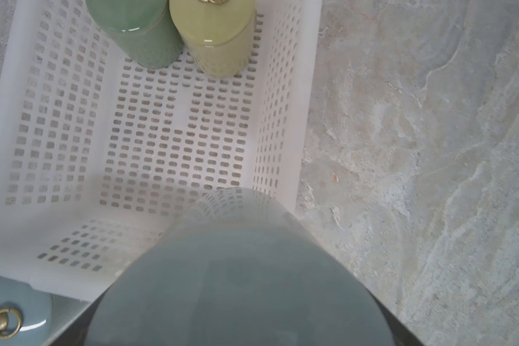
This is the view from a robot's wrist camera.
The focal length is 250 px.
> Suppose two copies of the blue canister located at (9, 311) slid sideways at the same speed in opposite directions. Which way, left or right, is the one that exits the photo first going?
Left
> Suppose a toy car drives from the blue canister straight to the photo's left side. Does it have to cross the middle of the photo?
No
